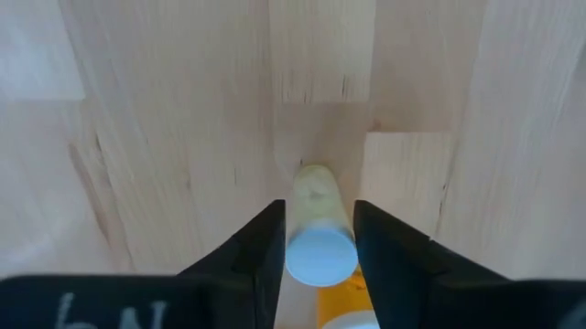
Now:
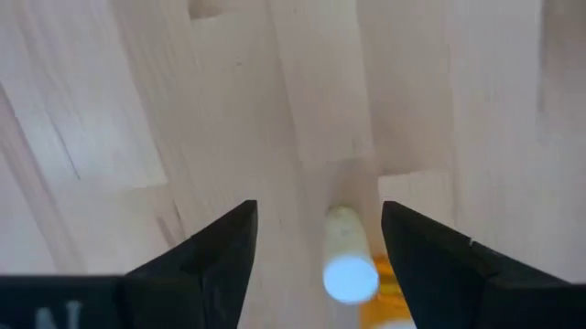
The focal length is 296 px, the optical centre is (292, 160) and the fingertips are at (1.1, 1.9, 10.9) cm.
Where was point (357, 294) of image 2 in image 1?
[328, 277]
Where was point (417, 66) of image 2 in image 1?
out of view
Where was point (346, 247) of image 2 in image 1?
[316, 215]
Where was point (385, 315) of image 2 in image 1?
[353, 304]
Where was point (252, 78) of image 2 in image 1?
out of view
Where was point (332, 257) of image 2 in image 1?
[298, 226]
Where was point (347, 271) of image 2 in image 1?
[315, 244]
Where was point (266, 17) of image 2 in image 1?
out of view
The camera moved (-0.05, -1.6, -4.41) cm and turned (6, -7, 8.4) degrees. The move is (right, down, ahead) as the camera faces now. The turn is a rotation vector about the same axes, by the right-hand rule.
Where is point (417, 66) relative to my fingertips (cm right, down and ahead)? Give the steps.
Match in image 1: out of view, so can't triangulate
Depth by eye ≈ 16.7 cm
Right of the camera ≈ 7.2 cm
Down from the camera ≈ -5.4 cm
From the fingertips = (right, down, depth) − fingertips = (7.2, -5.4, 16.7) − (1.1, 1.9, 10.9) = (6.1, -7.3, 5.8) cm
Is that point where the fingertips would close? no
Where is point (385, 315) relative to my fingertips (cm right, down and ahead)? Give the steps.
Match in image 1: (353, 304)
Lens distortion: small
With the camera's turn undone = (353, 304) rotated by (-6, 7, -8.4) degrees = (422, 337)
Shift in x = 422 − 385 = 37 px
Pixels from centre = 422 − 292 = 130 px
Depth = (focal length × move right − pixels from centre × move ahead) / shift = (296 × (-0.05) − 130 × (-4.41)) / 37 = (-14.8 − (-573.3)) / 37 = 558.5 / 37 = 15.1 cm
Right of the camera = (x − centre x) × depth / focal length = (385 − 292) × 15.1 / 296 = 4.7 cm
Down from the camera = (y − centre y) × depth / focal length = (315 − 160) × 15.1 / 296 = 7.9 cm
From the fingertips = (right, down, depth) − fingertips = (4.7, 7.9, 15.1) − (1.1, 1.9, 10.9) = (3.6, 6.0, 4.2) cm
Is that point where the fingertips would close? no
